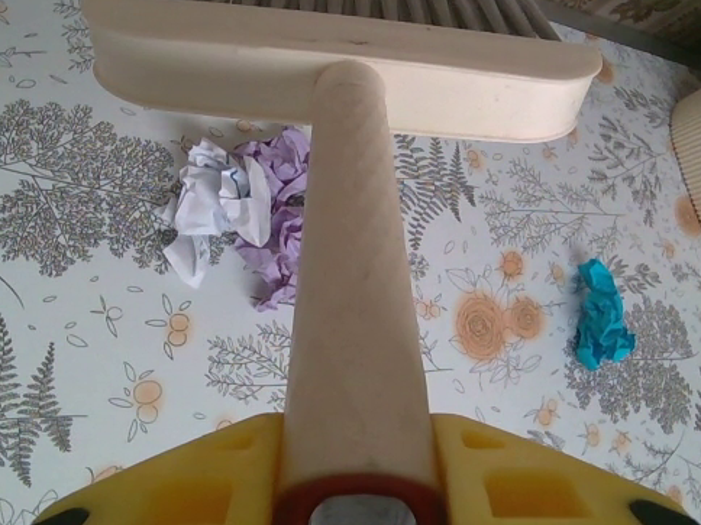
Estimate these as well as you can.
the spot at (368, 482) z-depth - 7.3 centimetres
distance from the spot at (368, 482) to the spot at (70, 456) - 23.1 centimetres
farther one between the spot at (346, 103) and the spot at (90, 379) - The spot at (90, 379)
